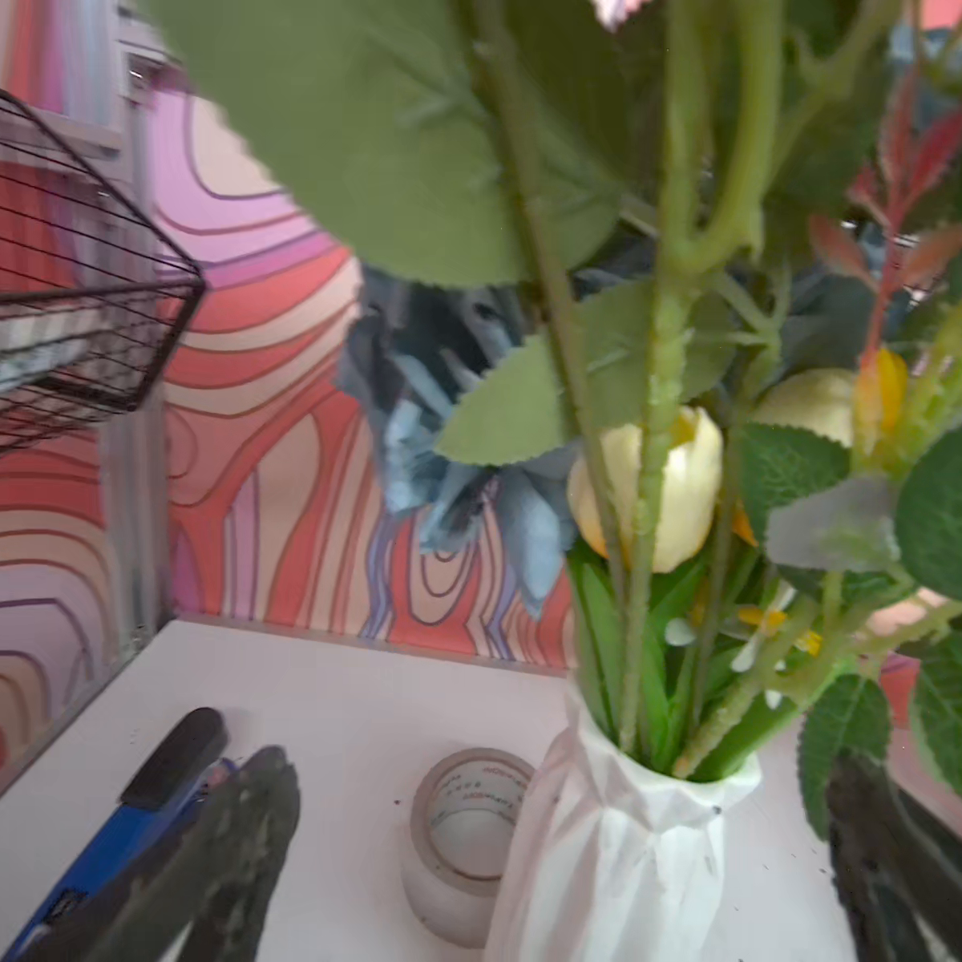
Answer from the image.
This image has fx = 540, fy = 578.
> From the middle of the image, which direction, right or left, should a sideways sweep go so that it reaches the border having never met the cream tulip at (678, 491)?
left
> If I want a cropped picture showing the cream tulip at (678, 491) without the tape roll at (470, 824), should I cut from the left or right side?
left
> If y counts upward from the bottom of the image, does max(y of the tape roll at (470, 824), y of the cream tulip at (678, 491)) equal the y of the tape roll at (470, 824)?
no
